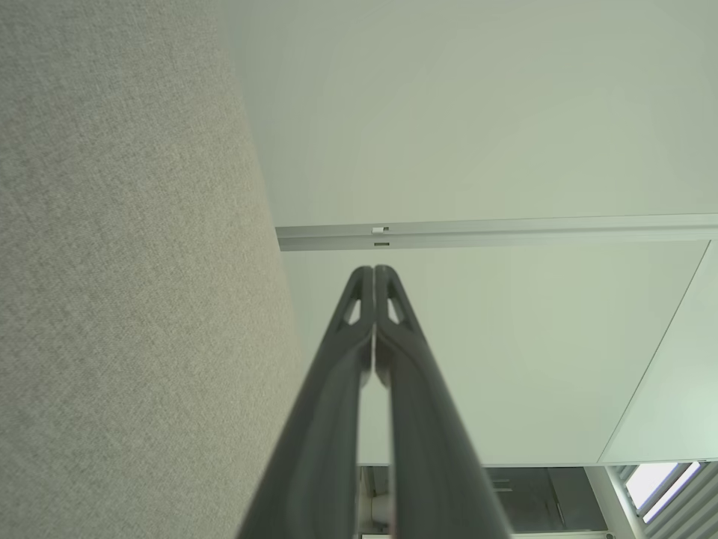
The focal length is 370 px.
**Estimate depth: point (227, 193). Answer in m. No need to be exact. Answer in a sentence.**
Point (227, 193) sits 0.31 metres from the camera.

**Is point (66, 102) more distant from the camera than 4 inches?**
yes

